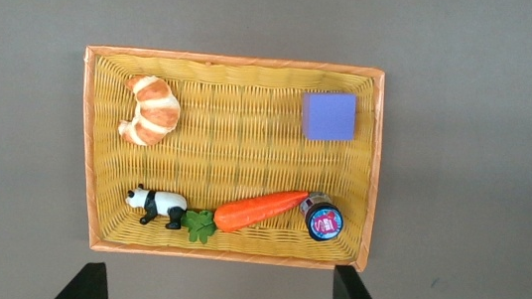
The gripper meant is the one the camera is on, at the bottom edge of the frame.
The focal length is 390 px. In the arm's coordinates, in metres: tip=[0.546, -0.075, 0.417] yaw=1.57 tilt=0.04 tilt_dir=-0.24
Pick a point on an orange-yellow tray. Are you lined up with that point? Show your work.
Orange-yellow tray: pixel (231, 252)
Going straight down, the gripper lands at: (240, 149)
Gap right in the image ≈ -0.014 m
Gap up in the image ≈ -0.141 m
Image right, in the arm's axes = (cos(yaw), sin(yaw)) = (cos(1.57), sin(1.57)) = (0.001, 1.000)
Image up, in the arm's axes = (-sin(yaw), cos(yaw)) = (-1.000, 0.001)
Move = gap right · image right + gap up · image up = -0.014 · (0.001, 1.000) + (-0.141) · (-1.000, 0.001) = (0.141, -0.014) m
New position = tip + move = (0.546, -0.075) + (0.141, -0.014) = (0.687, -0.089) m
Distance to move = √(0.141² + (-0.014)²) = 0.142 m
Lined up (within 0.02 m)? 0.142 ≥ 0.02, so no
